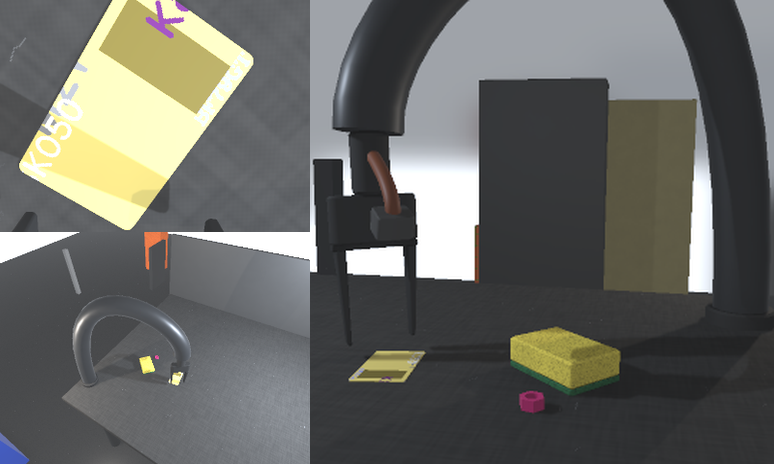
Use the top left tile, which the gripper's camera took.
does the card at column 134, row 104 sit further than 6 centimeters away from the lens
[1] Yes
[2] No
1
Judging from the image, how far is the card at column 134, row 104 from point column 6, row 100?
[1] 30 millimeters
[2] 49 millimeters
2
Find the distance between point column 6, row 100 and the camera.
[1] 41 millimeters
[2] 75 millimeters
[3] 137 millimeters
3
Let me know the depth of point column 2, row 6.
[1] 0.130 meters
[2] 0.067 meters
1
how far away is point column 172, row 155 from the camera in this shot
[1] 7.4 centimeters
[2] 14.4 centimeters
2
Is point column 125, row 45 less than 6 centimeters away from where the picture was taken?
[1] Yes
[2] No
2
